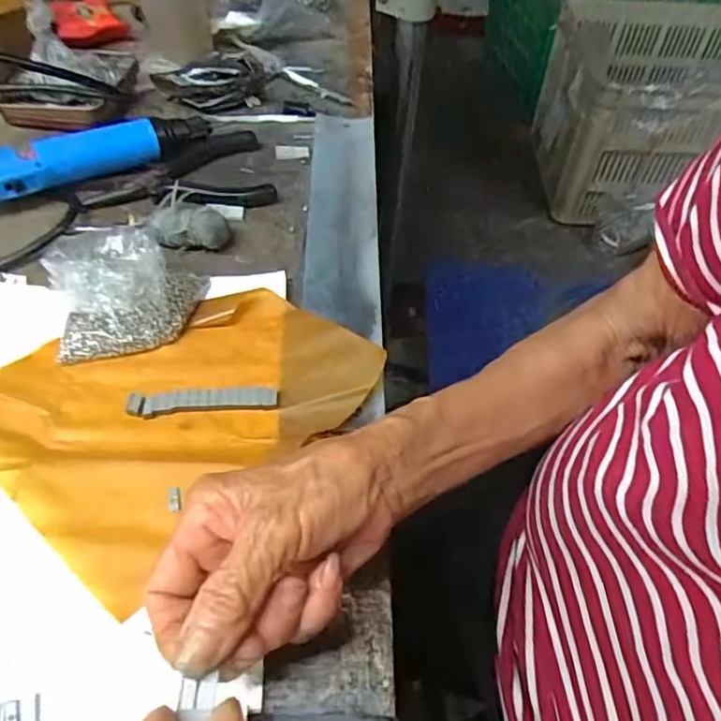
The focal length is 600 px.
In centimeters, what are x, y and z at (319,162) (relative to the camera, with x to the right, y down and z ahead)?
(-3.4, -16.5, 50.3)

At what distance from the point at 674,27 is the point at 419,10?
1.27 metres

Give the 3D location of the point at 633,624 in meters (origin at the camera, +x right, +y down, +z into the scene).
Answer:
(0.109, 0.106, 0.241)

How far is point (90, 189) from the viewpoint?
0.48 meters

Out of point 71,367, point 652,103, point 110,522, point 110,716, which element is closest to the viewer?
point 110,716

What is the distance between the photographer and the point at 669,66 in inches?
64.98

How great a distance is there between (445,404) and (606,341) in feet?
0.37

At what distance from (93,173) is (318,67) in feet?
0.93

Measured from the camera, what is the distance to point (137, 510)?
0.29m

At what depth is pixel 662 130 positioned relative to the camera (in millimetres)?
1357

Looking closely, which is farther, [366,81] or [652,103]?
[652,103]

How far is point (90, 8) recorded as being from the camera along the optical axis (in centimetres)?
68.8

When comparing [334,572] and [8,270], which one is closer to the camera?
[334,572]

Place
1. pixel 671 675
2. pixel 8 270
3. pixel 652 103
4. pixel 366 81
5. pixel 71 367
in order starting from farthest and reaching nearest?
pixel 652 103, pixel 366 81, pixel 8 270, pixel 71 367, pixel 671 675

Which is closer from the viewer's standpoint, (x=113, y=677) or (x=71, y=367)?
(x=113, y=677)

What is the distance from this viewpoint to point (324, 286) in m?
0.41

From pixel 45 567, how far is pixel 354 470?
158 mm

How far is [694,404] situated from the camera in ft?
0.78

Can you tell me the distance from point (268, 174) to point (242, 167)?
0.03m

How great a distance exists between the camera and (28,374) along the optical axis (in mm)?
363

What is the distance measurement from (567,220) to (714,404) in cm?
144.6

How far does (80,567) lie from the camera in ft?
0.91

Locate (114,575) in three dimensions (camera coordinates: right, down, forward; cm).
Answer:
(-11.3, 9.9, 27.7)
